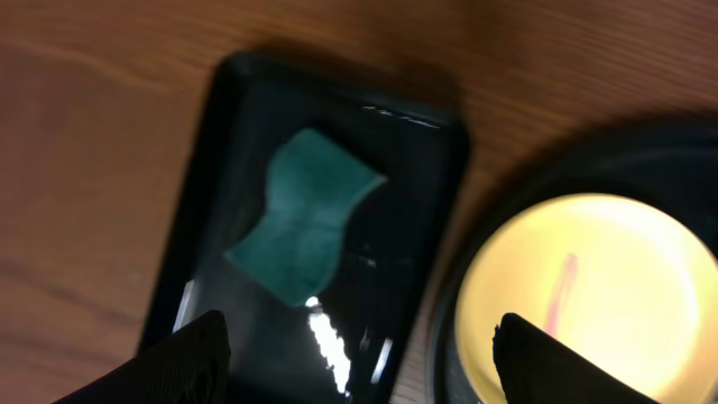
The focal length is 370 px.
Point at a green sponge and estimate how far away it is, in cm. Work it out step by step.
Pixel: (320, 180)
Edges: (264, 288), (340, 147)
Size in pixels = √((340 - 264)² + (288 - 147)²) = 160 px
True size ≈ 11.5 cm
Depth = focal length · true size / size in pixels = 370 · 11.5 / 160 = 26.6 cm
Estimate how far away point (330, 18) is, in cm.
28.6
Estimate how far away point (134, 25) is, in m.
0.299
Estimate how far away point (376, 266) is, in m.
0.288
